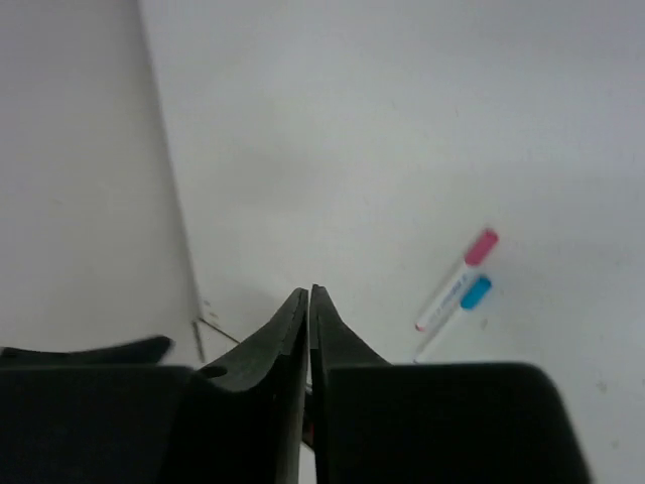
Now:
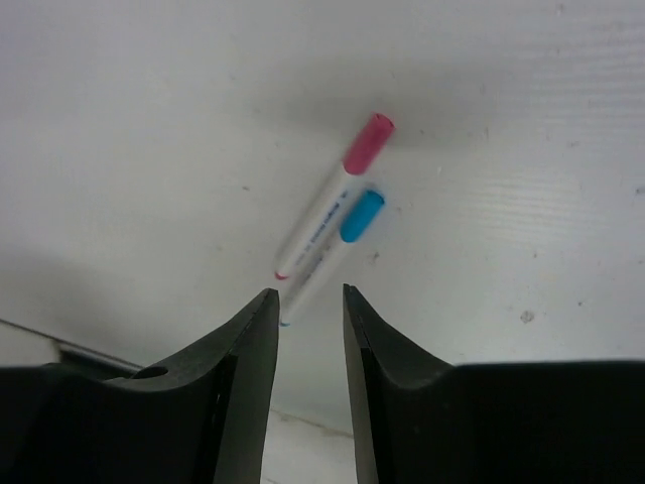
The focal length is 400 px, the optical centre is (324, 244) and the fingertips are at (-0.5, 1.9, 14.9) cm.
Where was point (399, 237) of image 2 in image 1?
[501, 311]
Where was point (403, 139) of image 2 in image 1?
[504, 248]
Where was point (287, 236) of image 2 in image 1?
[426, 301]
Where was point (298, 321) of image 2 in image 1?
[427, 361]
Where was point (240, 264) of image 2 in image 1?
[392, 316]
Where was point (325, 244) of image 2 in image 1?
[450, 310]
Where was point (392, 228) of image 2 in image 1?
[497, 304]
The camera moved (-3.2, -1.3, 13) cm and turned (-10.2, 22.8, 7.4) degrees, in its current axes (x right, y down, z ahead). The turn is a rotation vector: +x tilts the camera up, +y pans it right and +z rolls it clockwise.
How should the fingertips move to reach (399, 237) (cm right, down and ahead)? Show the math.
Same point in image 1: (501, 311)
Lens distortion: small
Without the rotation = (501, 311) rotated by (10.2, -22.8, -7.4) degrees = (333, 225)
Disparity in x = 333 - 399 = -66 px
Pixels from centre = 333 - 324 = 9 px
Depth = (focal length * move right - pixels from centre * move ahead) / disparity = (400 * (-3.2) - 9 * 13) / (-66) = (-1280 - 117) / (-66) = -1397 / (-66) = 21.2 cm
Right of the camera = (x - centre x) * depth / focal length = (399 - 324) * 21.2 / 400 = 4.0 cm
Down from the camera = (y - centre y) * depth / focal length = (237 - 244) * 21.2 / 400 = -0.4 cm
From the fingertips = (right, down, depth) - fingertips = (4.0, -0.4, 21.2) - (-0.5, 1.9, 14.9) = (4.5, -2.3, 6.3) cm
Between the fingers? no
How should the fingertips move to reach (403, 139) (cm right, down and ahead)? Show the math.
Same point in image 1: (504, 248)
Lens distortion: small
Without the rotation = (504, 248) rotated by (10.2, -22.8, -7.4) degrees = (330, 166)
Disparity in x = 330 - 403 = -73 px
Pixels from centre = 330 - 324 = 6 px
Depth = (focal length * move right - pixels from centre * move ahead) / disparity = (400 * (-3.2) - 6 * 13) / (-73) = (-1280 - 78) / (-73) = -1358 / (-73) = 18.6 cm
Right of the camera = (x - centre x) * depth / focal length = (403 - 324) * 18.6 / 400 = 3.7 cm
Down from the camera = (y - centre y) * depth / focal length = (139 - 244) * 18.6 / 400 = -4.9 cm
From the fingertips = (right, down, depth) - fingertips = (3.7, -4.9, 18.6) - (-0.5, 1.9, 14.9) = (4.2, -6.8, 3.7) cm
Between the fingers? no
